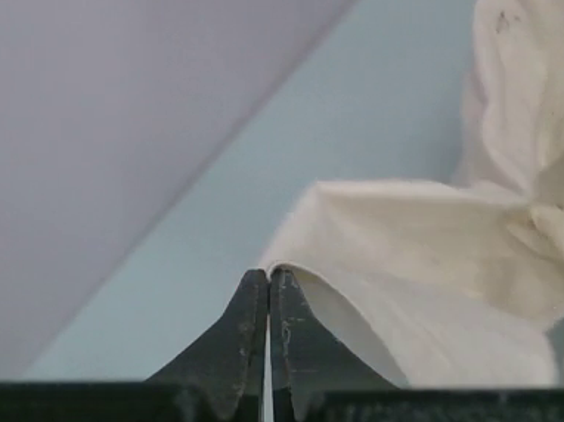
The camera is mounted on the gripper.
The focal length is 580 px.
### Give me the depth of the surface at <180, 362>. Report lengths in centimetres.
8.7 cm.

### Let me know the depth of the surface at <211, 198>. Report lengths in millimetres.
Maybe 671 mm.

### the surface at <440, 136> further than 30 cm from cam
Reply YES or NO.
YES

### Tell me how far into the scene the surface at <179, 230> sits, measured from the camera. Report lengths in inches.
It's 26.4 in away.

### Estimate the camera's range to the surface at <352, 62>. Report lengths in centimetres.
It's about 68.0 cm away.

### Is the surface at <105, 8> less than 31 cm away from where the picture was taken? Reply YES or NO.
NO

